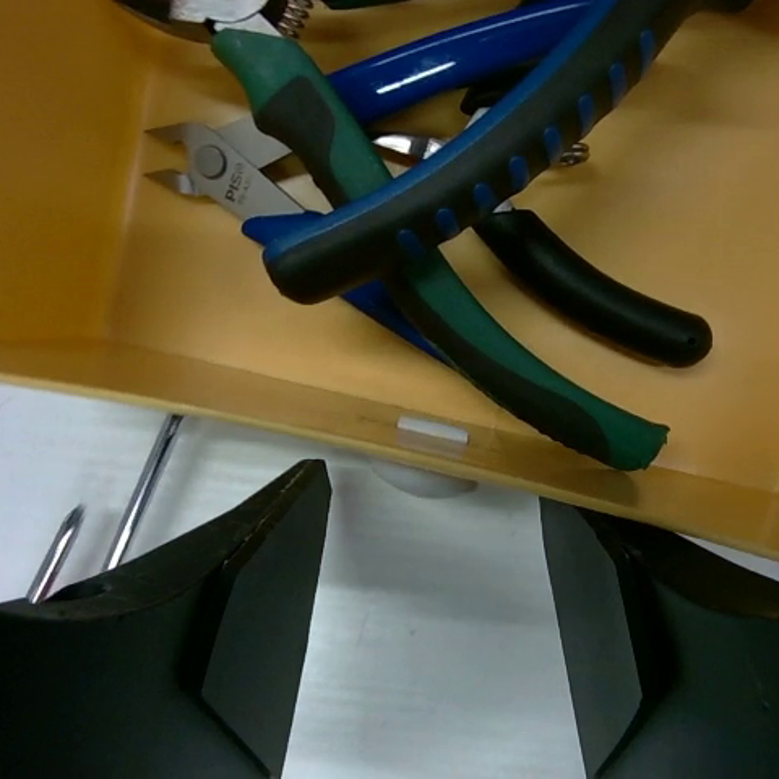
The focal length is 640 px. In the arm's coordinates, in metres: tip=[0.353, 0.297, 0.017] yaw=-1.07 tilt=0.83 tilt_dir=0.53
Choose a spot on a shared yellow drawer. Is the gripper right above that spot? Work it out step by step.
Shared yellow drawer: at (766, 187)
Spot straight below the gripper: (432, 471)
Gap right in the image: about 0.081 m
Gap up in the image: about 0.069 m
Image right, in the arm's axes = (cos(yaw), sin(yaw)) = (cos(-1.07), sin(-1.07)) = (0.480, -0.877)
Image up, in the arm's axes = (-sin(yaw), cos(yaw)) = (0.877, 0.480)
Move = gap right * image right + gap up * image up = 0.081 * (0.480, -0.877) + 0.069 * (0.877, 0.480) = (0.099, -0.038) m
Goal = tip + move = (0.353, 0.297) + (0.099, -0.038) = (0.452, 0.259) m
Length of the move = sqrt(0.099^2 + (-0.038)^2) = 0.106 m
Lined up (within 0.02 m)? 0.106 >= 0.02, so no
